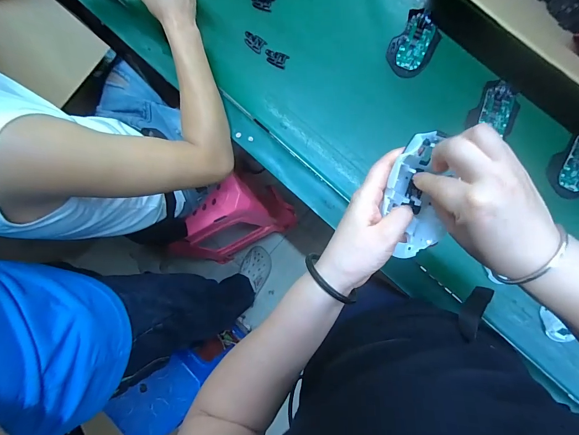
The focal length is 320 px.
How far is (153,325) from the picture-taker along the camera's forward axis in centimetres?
64.3

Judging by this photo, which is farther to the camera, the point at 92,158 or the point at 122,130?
the point at 122,130

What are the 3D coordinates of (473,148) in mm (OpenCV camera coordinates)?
(134, -50, 218)

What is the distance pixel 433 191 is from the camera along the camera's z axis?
9.52 inches

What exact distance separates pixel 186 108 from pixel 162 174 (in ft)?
0.418

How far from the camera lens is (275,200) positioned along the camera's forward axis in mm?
1262

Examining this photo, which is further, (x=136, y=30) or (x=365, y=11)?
(x=136, y=30)

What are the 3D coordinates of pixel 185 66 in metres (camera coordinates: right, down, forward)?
(-0.164, -0.243, 0.539)

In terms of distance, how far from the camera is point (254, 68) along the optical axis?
59.6 cm

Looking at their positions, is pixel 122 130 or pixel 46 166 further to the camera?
pixel 122 130

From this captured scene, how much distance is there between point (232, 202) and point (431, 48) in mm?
593

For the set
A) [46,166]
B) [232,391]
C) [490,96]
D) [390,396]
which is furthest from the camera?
[490,96]

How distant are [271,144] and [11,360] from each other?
467 mm

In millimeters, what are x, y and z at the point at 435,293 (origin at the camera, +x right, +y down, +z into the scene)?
(251, 129, 512)

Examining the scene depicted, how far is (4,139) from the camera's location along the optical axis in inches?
15.05

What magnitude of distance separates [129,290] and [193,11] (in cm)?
51.9

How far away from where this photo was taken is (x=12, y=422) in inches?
15.86

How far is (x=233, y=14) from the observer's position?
24.01 inches

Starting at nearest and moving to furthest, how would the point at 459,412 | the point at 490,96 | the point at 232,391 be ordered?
the point at 459,412
the point at 232,391
the point at 490,96

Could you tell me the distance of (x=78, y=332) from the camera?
0.498m

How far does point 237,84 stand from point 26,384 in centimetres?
53.8

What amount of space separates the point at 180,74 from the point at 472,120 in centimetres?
49.9

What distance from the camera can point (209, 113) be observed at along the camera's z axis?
552mm
